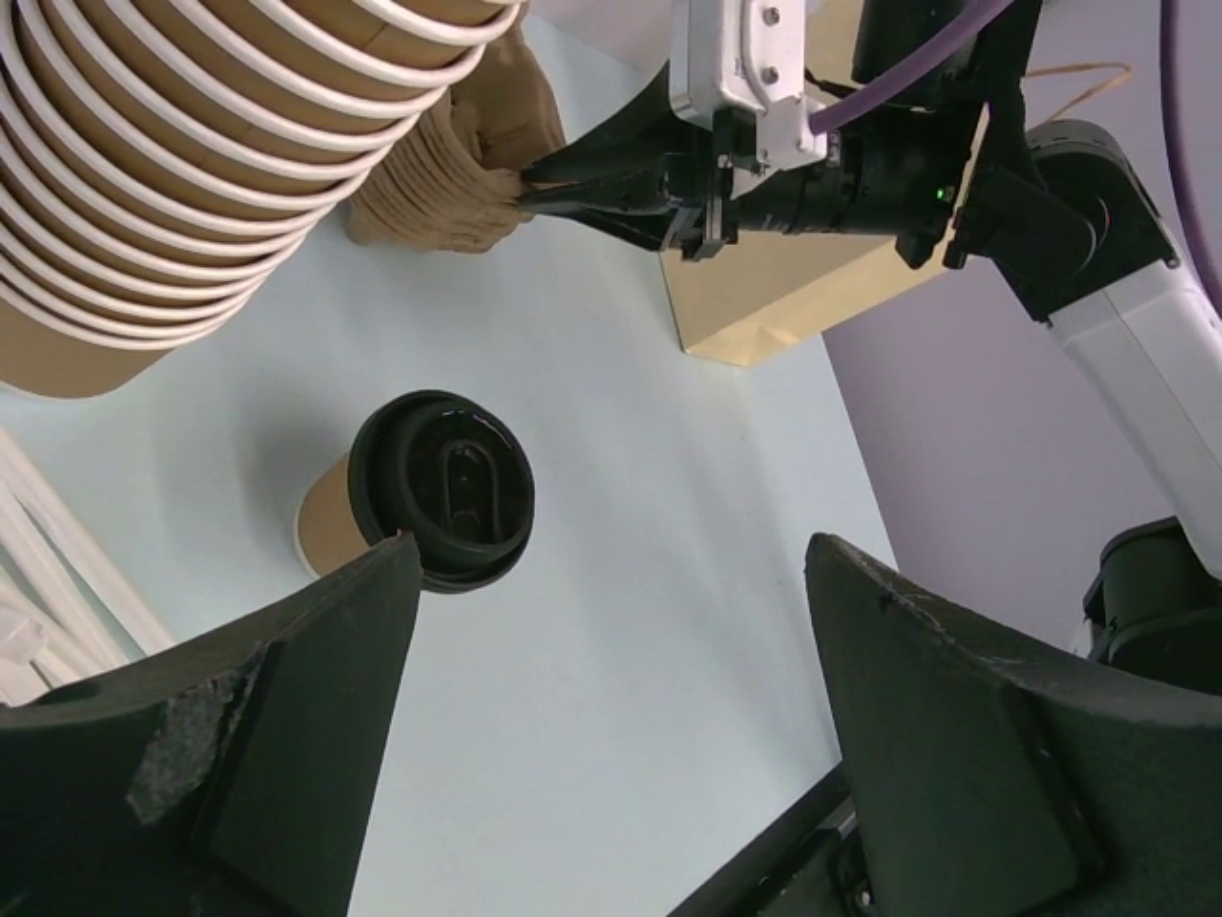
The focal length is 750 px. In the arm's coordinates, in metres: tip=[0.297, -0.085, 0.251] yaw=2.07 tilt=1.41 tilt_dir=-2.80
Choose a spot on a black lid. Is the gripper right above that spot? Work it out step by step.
Black lid: pixel (440, 472)
Spot straight below the gripper: (192, 702)
Gap right in the picture ≈ 0.047 m
Gap up in the picture ≈ 0.087 m
Picture right, in the arm's axes = (cos(yaw), sin(yaw)) = (cos(2.07), sin(2.07)) = (-0.479, 0.878)
Picture up, in the arm's axes = (-sin(yaw), cos(yaw)) = (-0.878, -0.479)
Move = gap right × picture right + gap up × picture up = 0.047 × (-0.479, 0.878) + 0.087 × (-0.878, -0.479) = (-0.099, 0.000) m
Target = tip + move = (0.297, -0.085) + (-0.099, 0.000) = (0.198, -0.085) m
Distance to move = √((-0.099)² + 0.000²) = 0.099 m
Lined up (within 0.02 m)? 0.099 ≥ 0.02, so no
